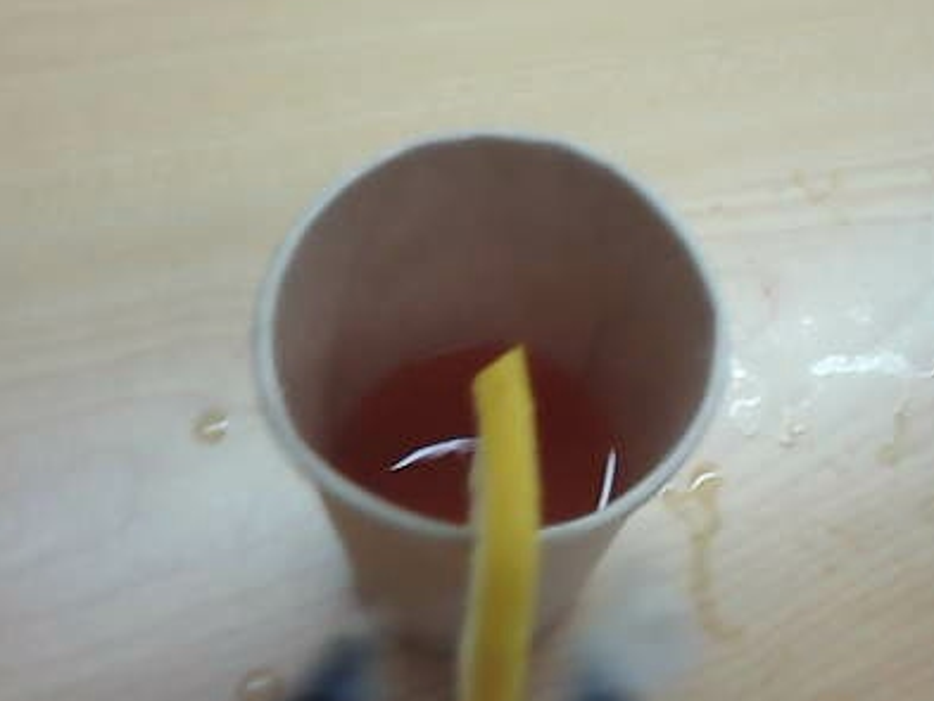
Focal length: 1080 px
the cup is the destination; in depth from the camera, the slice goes farther
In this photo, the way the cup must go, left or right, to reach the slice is right.
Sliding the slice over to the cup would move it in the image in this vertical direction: up.
